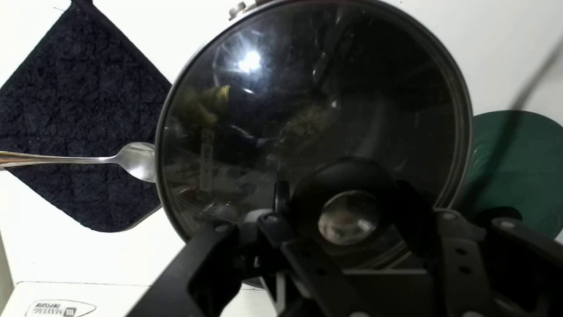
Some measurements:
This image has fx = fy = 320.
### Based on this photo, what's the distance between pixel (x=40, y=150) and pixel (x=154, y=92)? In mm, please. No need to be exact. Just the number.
115

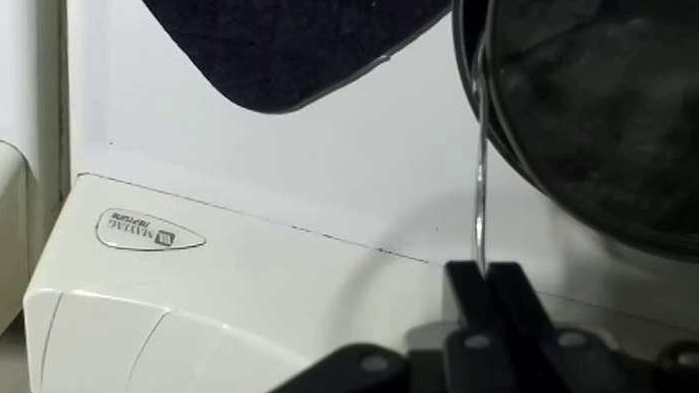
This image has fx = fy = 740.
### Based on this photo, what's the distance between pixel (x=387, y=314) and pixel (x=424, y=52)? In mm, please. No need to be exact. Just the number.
157

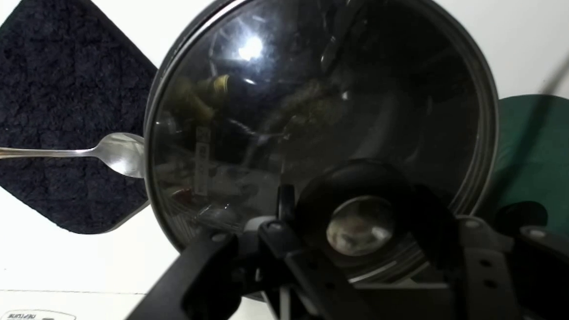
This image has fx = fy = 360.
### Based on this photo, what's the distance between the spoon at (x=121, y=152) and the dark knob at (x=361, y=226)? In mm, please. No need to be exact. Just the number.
214

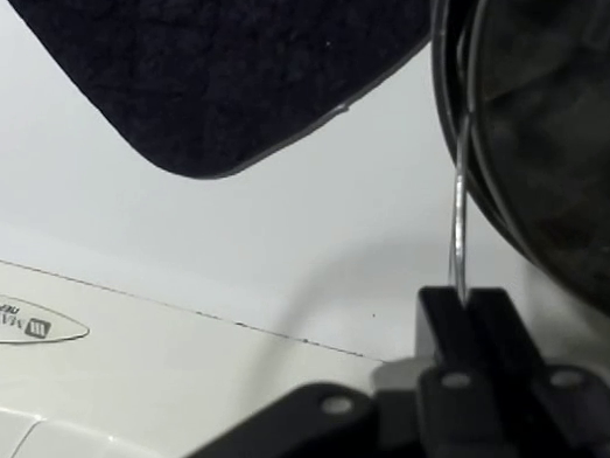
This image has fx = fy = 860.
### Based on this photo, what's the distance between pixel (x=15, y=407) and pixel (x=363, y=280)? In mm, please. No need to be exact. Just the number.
173

